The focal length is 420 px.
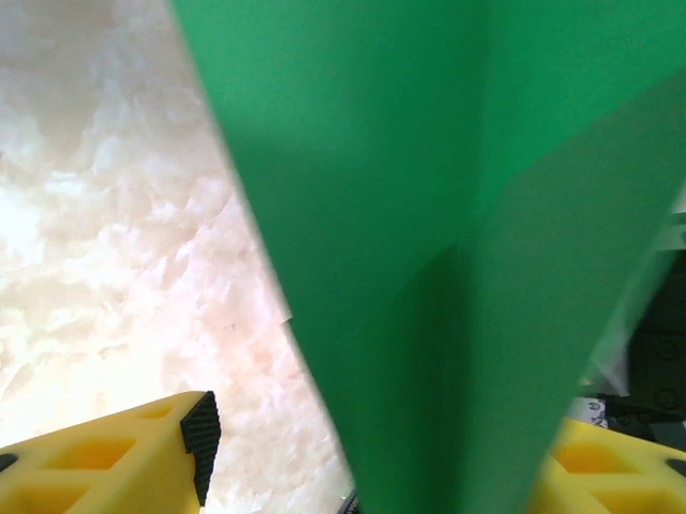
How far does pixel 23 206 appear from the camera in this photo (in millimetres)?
220

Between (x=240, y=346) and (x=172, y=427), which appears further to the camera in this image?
(x=240, y=346)

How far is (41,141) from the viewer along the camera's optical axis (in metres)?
0.231

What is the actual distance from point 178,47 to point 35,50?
0.102m

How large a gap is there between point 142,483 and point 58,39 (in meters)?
0.280

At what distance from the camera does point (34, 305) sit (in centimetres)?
21.9

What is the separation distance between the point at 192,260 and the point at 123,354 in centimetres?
7.8

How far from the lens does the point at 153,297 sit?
27.3 cm

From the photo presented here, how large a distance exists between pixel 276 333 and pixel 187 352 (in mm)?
87

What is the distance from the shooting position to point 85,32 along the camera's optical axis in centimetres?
25.8

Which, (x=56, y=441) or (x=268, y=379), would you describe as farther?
(x=268, y=379)

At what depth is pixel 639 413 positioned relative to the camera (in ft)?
0.662

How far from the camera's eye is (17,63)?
22.7cm

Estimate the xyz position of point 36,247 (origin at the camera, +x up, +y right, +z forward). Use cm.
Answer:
(0.7, -16.0, 22.3)

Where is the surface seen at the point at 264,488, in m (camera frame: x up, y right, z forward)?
(-0.178, -0.056, 0.326)

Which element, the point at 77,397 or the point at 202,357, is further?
the point at 202,357

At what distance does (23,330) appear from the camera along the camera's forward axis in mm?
214

